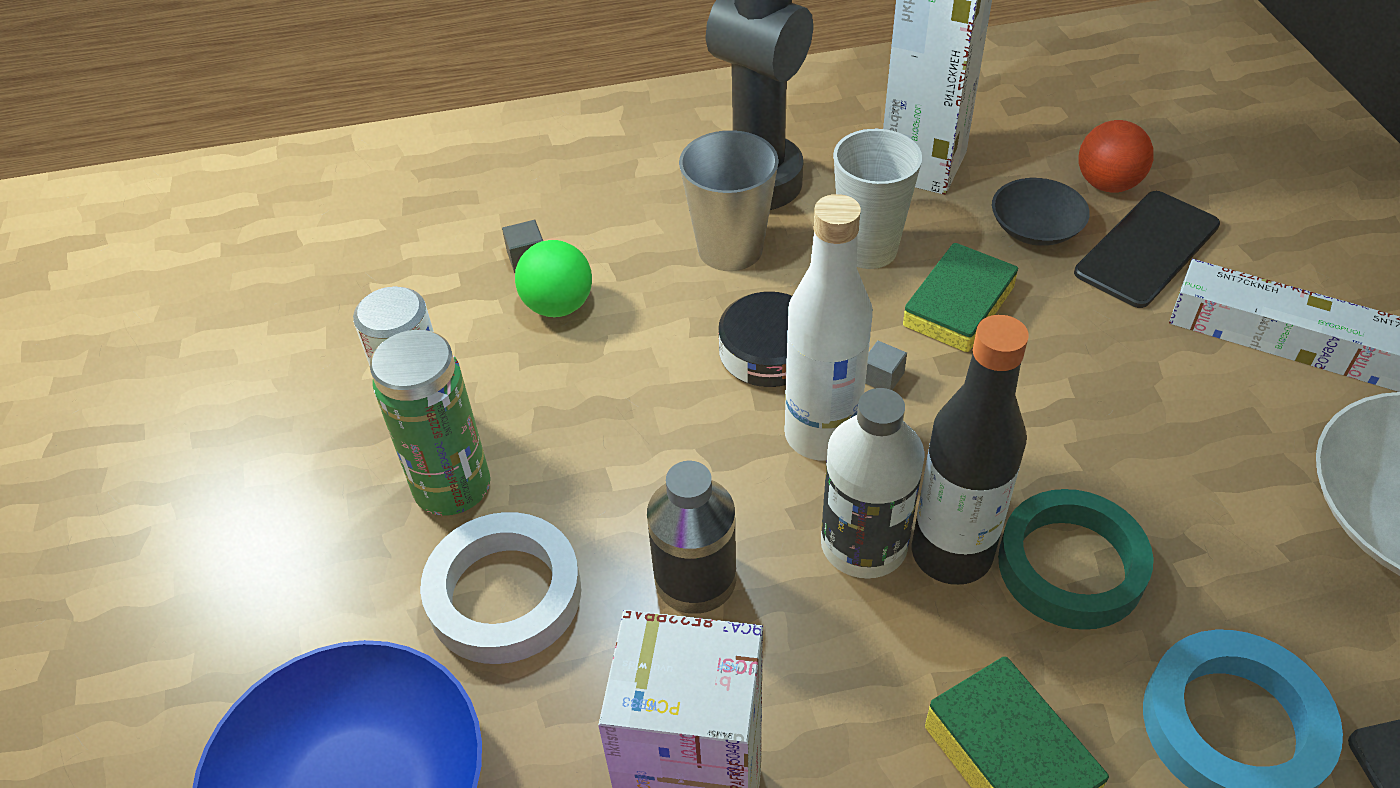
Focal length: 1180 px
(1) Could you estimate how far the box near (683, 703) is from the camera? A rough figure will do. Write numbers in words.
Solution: Sixty centimetres.
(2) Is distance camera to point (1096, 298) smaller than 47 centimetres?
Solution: No.
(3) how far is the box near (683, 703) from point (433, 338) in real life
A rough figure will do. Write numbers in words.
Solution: Thirty-five centimetres.
